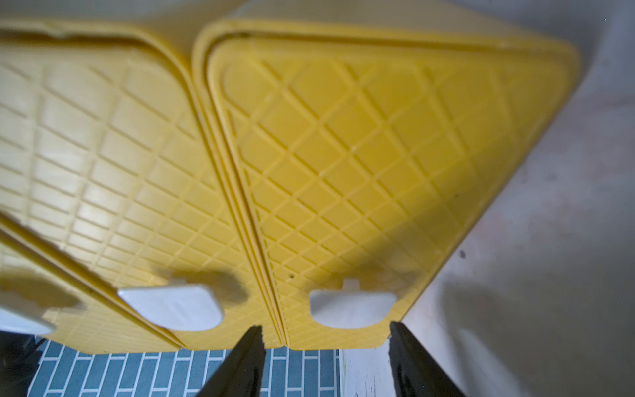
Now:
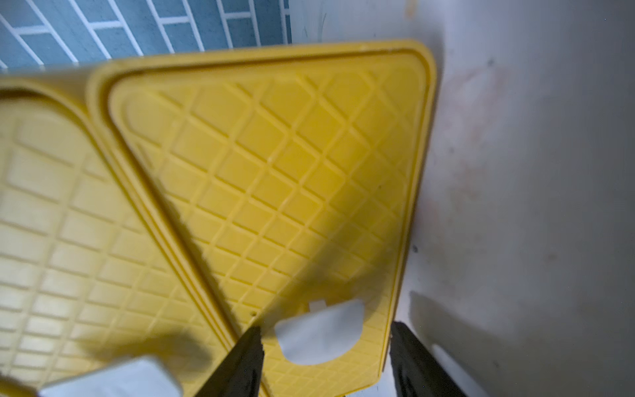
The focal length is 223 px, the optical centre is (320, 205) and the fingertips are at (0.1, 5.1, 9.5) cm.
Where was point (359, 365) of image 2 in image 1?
[369, 333]
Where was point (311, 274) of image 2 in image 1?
[355, 257]
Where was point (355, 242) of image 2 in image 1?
[407, 240]
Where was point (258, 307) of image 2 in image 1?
[297, 272]
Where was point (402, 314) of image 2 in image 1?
[425, 301]
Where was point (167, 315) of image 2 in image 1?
[221, 258]
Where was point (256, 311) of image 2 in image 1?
[294, 274]
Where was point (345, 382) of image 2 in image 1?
[352, 341]
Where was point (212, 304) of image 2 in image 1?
[260, 259]
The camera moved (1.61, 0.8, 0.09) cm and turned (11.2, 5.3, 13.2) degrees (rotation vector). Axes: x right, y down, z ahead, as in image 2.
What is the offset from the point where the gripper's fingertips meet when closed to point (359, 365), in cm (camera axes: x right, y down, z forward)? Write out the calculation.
Same point in image 1: (369, 333)
Lens distortion: small, but non-square pixels can throw off triangulation
Depth by eye ~ 12.6 cm
Right of the camera ~ 2.2 cm
Down from the camera ~ 8.4 cm
Offset = (right, down, depth) - fingertips = (2.2, 8.4, 12.6) - (0.1, 5.1, 9.5) = (2.1, 3.3, 3.1) cm
Is that point where the fingertips would close? no
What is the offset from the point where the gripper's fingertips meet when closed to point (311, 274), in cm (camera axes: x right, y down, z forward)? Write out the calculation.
Same point in image 1: (355, 257)
Lens distortion: small
With the camera's turn undone = (355, 257) rotated by (-11.2, -5.3, -13.2) degrees = (352, 297)
Disparity in x = 352 - 311 = 41 px
Pixels from centre = 352 - 320 = 32 px
Depth = (focal length * move right - pixels from centre * move ahead) / disparity = (223 * 1.61 - 32 * 0.09) / 41 = (359.03 - 2.88) / 41 = 356.15 / 41 = 8.7 cm
Right of the camera ~ -0.3 cm
Down from the camera ~ 2.5 cm
Offset = (right, down, depth) - fingertips = (-0.3, 2.5, 8.7) - (0.1, 5.1, 9.5) = (-0.4, -2.6, -0.8) cm
Is that point where the fingertips would close? no
